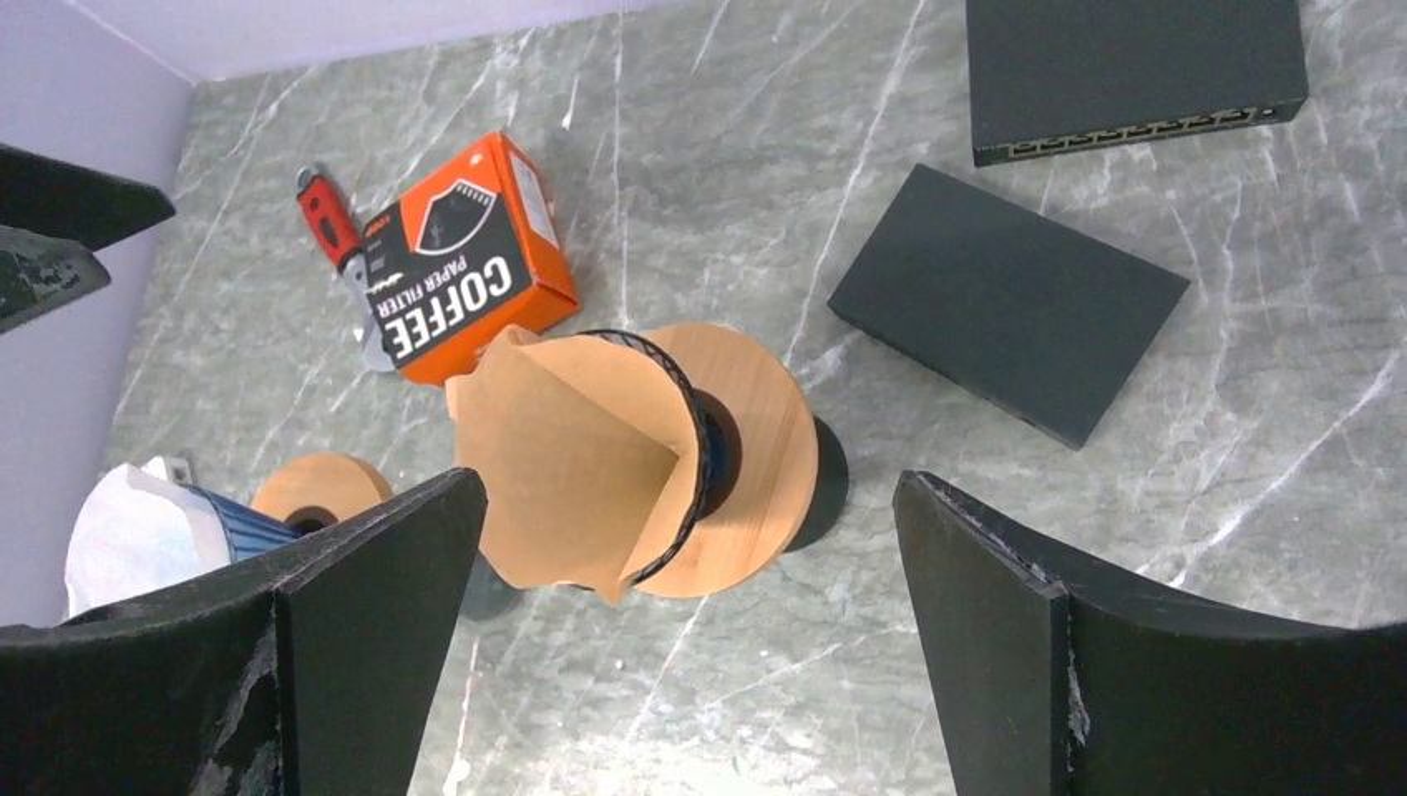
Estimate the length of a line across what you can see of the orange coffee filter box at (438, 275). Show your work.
Physical span: about 14.8 cm
Edge pixels: (373, 312), (550, 213)
Span in pixels = sqrt((550 - 373)^2 + (312 - 213)^2) = 203 px
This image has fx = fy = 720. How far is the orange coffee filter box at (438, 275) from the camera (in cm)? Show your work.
Distance = focal length * physical span / span in pixels = 720 * 14.8 / 203 = 52.5 cm
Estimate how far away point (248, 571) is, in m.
0.09
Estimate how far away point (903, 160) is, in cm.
45.3
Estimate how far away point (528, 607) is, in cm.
49.8
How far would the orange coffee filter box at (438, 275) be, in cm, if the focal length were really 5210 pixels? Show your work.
Distance = focal length * physical span / span in pixels = 5210 * 14.8 / 203 = 379.8 cm
